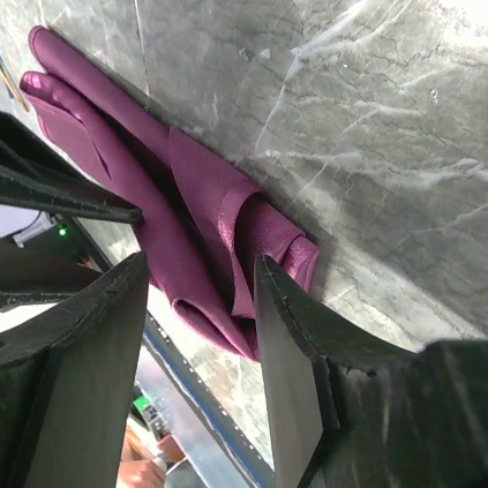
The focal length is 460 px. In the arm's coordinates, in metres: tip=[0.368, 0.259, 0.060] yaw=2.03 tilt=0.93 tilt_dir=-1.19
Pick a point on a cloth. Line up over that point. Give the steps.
Cloth: at (208, 223)
Where the gripper would land: (295, 206)
Gap right in the image ≈ -0.026 m
Gap up in the image ≈ -0.018 m
Image right, in the arm's axes = (cos(yaw), sin(yaw)) = (cos(2.03), sin(2.03)) = (-0.443, 0.896)
Image up, in the arm's axes = (-sin(yaw), cos(yaw)) = (-0.896, -0.443)
Move = gap right × image right + gap up × image up = -0.026 × (-0.443, 0.896) + (-0.018) × (-0.896, -0.443) = (0.028, -0.015) m
Goal = tip + move = (0.368, 0.259) + (0.028, -0.015) = (0.396, 0.244) m
Length of the move = √(0.028² + (-0.015)²) = 0.032 m
Lined up to begin with (within 0.02 m)? 0.032 ≥ 0.02, so no
